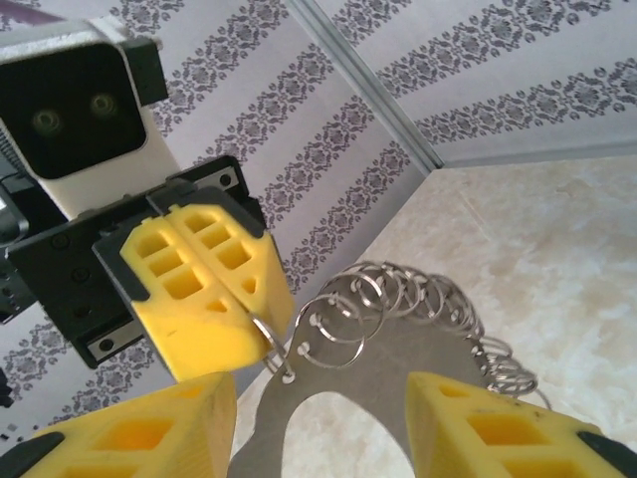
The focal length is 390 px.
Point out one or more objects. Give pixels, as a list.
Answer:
- flat silvery horseshoe plate (418, 363)

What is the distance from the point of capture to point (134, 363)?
0.75 metres

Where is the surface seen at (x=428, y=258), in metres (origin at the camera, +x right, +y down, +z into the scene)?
(0.182, 0.025, 0.649)

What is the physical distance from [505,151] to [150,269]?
0.73 m

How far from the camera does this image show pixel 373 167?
2.872ft

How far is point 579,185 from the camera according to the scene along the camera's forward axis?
20.24 inches

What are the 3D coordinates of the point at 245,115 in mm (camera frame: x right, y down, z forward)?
(-144, -252, 768)

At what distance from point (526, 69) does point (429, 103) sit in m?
0.23

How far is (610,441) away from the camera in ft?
0.20

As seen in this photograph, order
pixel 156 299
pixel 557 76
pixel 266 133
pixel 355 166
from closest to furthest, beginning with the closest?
pixel 156 299 → pixel 557 76 → pixel 266 133 → pixel 355 166

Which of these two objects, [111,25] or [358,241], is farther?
[358,241]

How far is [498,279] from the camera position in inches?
19.90

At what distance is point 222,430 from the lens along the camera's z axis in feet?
0.28

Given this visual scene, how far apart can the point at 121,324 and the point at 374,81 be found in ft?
2.54

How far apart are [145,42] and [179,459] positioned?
0.14 metres

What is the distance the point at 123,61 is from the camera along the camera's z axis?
13.4 centimetres

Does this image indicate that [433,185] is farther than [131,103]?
Yes

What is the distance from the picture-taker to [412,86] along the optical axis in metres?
0.76
